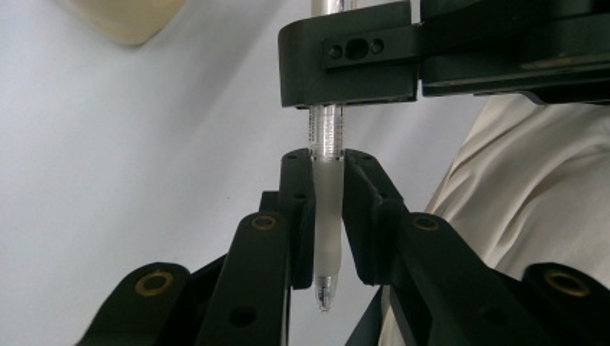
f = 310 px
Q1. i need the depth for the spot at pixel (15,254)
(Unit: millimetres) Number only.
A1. 181

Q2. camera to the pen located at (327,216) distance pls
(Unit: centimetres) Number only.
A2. 9.8

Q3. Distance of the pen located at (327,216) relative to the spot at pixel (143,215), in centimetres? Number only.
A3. 14.7

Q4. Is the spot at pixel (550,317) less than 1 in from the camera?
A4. no

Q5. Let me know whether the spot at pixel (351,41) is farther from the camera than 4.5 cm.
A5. yes

